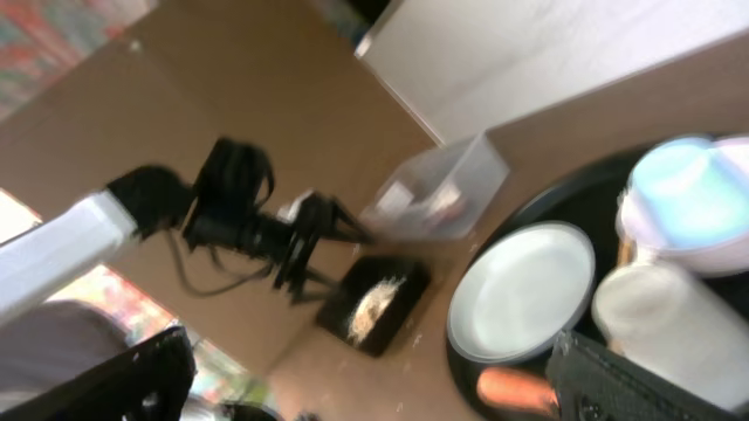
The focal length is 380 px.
The fingertips would draw level with the white bowl at column 521, row 297 after a forward move of 28.4 cm.
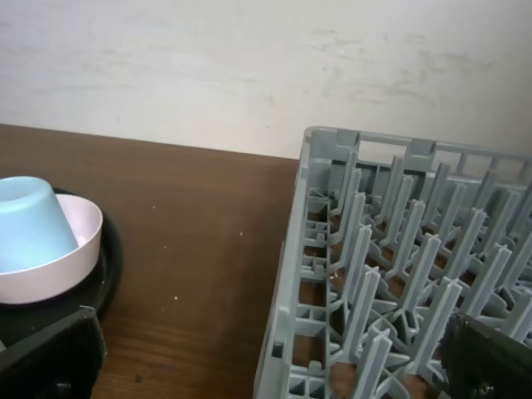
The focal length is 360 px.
The fingertips would draw level with the light blue cup at column 22, row 227 after a forward move of 17.3 cm.
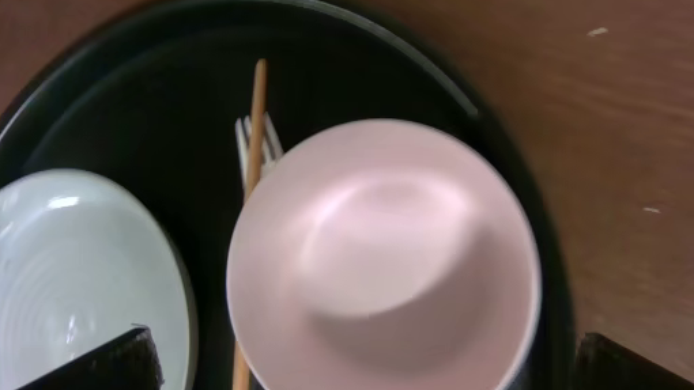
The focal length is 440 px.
The fingertips would draw level with the white plate at column 59, row 271 after a forward move of 14.8 cm.
